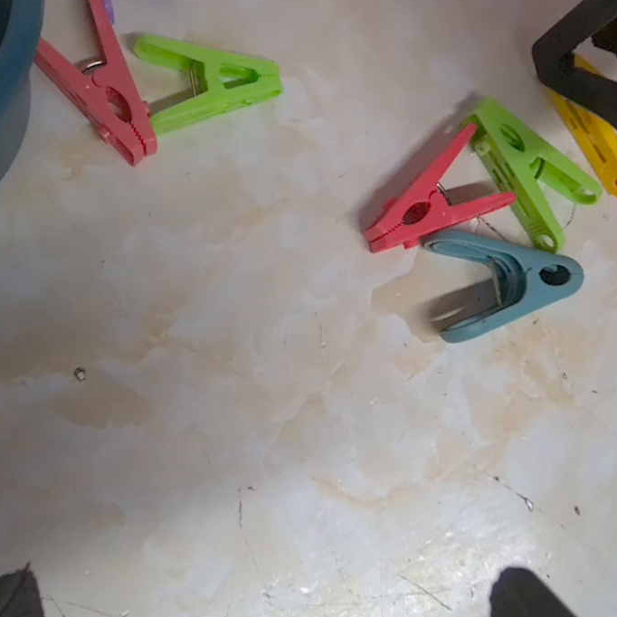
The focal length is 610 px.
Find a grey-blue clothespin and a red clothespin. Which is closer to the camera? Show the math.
Grey-blue clothespin: pixel (536, 277), depth ~ 20.6 cm
Red clothespin: pixel (101, 92), depth ~ 18.4 cm
Depths: 18.4 < 20.6
Closer: red clothespin
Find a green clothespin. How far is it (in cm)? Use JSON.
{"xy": [524, 164], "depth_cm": 21.9}
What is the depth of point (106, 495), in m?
0.177
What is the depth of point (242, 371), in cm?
19.2
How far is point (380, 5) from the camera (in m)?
0.226
